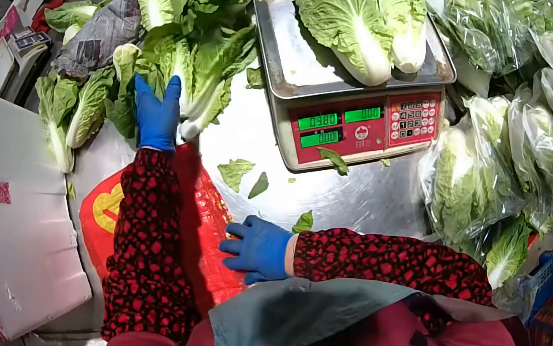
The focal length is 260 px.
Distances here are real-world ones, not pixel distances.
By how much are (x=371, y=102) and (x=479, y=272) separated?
30.2 centimetres

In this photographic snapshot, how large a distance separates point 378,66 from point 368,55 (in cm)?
2.1

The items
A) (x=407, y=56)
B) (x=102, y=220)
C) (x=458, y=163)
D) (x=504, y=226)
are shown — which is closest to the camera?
(x=407, y=56)

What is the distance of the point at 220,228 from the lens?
460 mm

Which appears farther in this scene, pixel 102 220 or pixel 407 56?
pixel 102 220

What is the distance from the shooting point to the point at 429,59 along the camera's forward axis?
0.375m

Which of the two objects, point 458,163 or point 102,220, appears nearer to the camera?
point 458,163

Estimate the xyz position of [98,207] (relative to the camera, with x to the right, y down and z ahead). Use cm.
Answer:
(-37.7, 6.9, 45.0)

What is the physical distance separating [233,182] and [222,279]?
18.4cm

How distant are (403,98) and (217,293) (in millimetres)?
487

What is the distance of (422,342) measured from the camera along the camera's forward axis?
0.524ft

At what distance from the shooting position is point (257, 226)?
416 millimetres

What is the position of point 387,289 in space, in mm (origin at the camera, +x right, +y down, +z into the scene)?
(106, 112, 216)

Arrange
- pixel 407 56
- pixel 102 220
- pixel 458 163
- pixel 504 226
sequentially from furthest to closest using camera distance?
pixel 504 226, pixel 102 220, pixel 458 163, pixel 407 56

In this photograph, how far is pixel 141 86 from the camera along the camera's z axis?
13.69 inches

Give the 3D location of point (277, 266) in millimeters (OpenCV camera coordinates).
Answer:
(1, 139, 368)

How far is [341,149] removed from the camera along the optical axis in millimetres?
441

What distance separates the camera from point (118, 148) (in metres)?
0.485

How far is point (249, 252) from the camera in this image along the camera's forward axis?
1.299ft

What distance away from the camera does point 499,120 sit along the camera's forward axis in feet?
1.168

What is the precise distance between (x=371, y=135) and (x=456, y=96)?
10.19 inches

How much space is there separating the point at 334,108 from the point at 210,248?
32.9 centimetres
